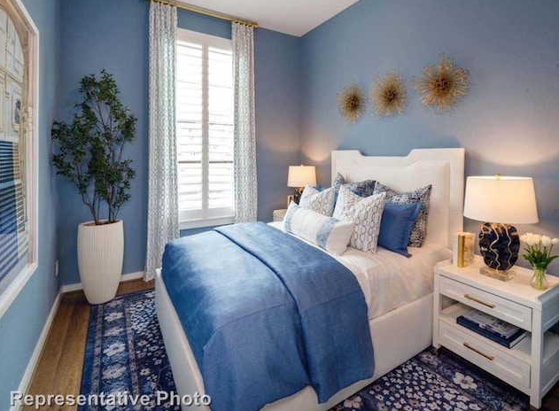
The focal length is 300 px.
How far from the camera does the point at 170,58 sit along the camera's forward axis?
10.9ft

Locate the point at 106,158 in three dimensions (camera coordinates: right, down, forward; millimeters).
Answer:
(-1704, -468, 2926)

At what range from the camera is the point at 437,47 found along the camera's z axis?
2.52m

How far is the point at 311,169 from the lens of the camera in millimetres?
3897

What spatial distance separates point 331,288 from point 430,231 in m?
1.34

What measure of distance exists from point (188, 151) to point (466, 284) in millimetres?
3075

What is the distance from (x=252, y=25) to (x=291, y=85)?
0.93 meters

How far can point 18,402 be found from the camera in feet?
5.27

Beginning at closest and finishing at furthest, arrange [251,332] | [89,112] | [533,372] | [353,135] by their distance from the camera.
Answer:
[251,332], [533,372], [89,112], [353,135]

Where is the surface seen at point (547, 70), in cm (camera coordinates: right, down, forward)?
(172, -87, 190)

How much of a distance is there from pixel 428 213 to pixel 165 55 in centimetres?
316

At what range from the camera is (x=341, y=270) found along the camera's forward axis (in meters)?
1.80

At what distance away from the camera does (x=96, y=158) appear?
2823 millimetres

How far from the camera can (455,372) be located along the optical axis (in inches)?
75.7

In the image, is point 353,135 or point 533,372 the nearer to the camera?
point 533,372

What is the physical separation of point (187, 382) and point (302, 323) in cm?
65

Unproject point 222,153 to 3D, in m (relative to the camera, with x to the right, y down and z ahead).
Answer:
(-0.73, -0.67, 3.81)

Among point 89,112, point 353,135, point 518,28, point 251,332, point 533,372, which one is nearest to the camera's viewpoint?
point 251,332

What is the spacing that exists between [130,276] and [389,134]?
10.7 ft

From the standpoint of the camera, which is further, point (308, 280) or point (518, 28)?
point (518, 28)

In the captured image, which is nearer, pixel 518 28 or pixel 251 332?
pixel 251 332

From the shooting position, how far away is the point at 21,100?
1720 millimetres

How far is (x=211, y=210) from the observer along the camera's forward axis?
3.82m
